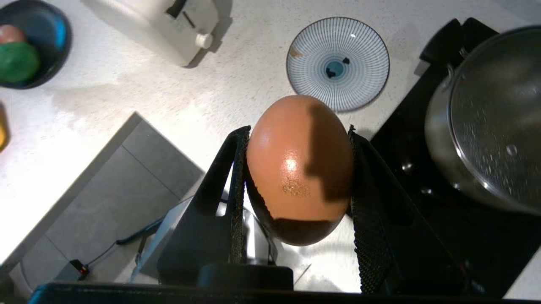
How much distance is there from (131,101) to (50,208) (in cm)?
26.1

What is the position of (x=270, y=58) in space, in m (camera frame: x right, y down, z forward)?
(-0.003, -0.184, 0.526)

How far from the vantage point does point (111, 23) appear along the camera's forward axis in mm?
516

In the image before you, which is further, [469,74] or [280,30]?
[280,30]

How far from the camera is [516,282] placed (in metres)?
0.427

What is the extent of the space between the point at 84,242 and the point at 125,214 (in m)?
0.268

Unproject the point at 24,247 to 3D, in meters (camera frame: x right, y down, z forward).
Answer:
(-0.484, 0.183, 0.531)

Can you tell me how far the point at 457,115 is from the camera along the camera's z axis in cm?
35.3

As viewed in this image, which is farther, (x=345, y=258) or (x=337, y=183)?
(x=345, y=258)

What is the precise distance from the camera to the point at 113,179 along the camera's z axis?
140.7 centimetres

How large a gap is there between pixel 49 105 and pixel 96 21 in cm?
20.3

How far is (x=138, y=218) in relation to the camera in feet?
4.522

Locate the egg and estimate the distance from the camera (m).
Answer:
[300,169], 0.089 m

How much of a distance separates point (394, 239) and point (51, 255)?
1.856 meters

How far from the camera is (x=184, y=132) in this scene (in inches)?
20.63

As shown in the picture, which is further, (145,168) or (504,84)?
(145,168)

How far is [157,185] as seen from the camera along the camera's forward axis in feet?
4.544

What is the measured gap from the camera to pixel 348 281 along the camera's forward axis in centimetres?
45.6
